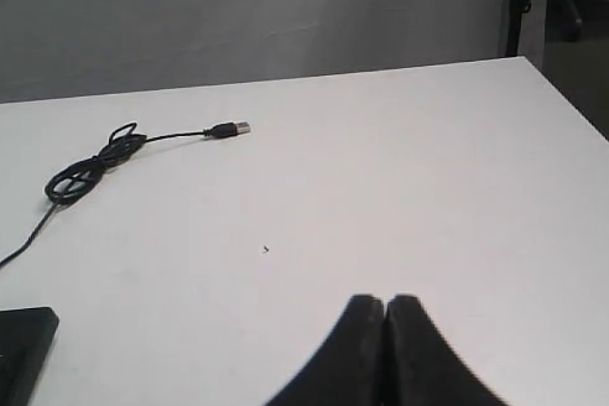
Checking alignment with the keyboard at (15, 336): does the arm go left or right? left
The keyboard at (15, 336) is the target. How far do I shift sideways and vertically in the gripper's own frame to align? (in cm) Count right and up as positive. -19.7, -11.3
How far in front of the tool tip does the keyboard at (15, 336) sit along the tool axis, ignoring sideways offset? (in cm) 19.1
